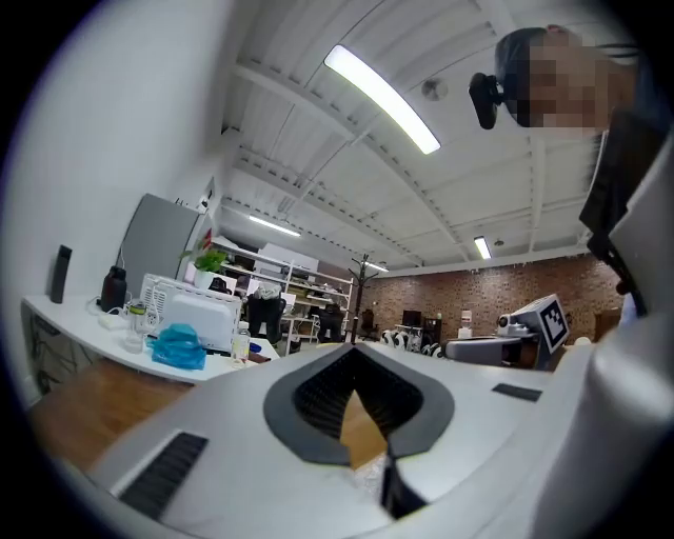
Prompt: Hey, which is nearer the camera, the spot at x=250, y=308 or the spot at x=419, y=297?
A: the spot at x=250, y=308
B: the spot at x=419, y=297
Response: A

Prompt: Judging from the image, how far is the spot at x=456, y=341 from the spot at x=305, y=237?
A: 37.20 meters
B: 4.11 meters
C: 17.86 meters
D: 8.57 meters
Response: B

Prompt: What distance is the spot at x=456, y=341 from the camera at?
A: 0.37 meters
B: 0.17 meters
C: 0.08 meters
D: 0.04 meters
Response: B

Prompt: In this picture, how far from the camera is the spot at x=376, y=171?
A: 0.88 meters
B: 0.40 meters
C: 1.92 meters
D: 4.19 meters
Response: C

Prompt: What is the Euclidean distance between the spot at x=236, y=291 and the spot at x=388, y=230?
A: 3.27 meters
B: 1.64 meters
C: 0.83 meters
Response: A

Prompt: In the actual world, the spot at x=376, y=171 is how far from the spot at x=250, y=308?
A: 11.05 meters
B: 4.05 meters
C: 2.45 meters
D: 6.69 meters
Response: C

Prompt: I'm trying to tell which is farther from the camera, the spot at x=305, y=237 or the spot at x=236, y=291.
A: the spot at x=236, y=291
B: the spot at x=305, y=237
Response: B

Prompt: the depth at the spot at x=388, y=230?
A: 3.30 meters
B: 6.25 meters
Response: A

